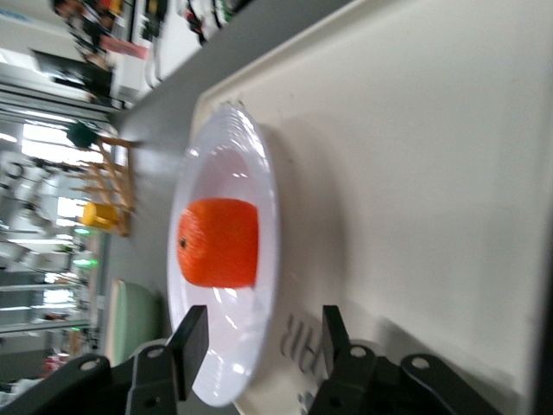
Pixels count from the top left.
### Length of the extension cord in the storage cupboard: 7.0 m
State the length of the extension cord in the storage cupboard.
The extension cord in the storage cupboard is 7.0 m long.

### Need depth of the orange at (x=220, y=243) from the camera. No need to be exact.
21 cm

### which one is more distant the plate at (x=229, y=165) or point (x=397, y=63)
the plate at (x=229, y=165)

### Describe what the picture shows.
A robot gripper is positioned near a white plate holding an orange fruit, next to a large pale tray on a grey table, with a cluttered workspace in the background.

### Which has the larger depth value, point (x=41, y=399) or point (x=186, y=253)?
point (x=186, y=253)

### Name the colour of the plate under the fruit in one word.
White

